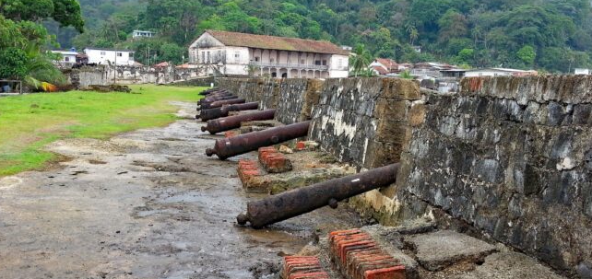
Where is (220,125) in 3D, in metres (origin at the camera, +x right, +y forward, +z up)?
(-1.80, 13.66, 0.33)

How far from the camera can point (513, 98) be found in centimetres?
385

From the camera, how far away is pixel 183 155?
10.6 meters

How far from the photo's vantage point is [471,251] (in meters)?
3.60

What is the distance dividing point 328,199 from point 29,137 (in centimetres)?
857

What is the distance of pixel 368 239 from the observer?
3913 millimetres

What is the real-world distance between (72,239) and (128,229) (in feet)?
1.79

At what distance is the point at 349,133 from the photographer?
25.0 feet

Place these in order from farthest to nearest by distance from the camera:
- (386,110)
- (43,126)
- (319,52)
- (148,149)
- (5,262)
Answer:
(319,52) → (43,126) → (148,149) → (386,110) → (5,262)

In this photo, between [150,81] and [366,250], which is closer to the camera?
[366,250]

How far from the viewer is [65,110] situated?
18637mm

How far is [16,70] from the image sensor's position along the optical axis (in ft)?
91.5

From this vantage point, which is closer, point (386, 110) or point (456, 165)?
point (456, 165)

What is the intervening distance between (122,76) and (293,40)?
2097 centimetres

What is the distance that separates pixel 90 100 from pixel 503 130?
22.3m

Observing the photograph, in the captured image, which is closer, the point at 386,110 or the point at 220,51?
the point at 386,110

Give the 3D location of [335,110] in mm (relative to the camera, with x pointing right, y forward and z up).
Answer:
(592, 8591, 446)

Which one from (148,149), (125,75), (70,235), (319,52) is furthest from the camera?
(319,52)

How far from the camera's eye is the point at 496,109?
4.03 meters

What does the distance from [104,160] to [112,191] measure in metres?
2.55

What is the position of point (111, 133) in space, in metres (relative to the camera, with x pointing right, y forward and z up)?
(-4.34, 13.34, 0.13)

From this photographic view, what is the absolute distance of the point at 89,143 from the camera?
1154 cm

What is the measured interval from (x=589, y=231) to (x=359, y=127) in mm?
4389
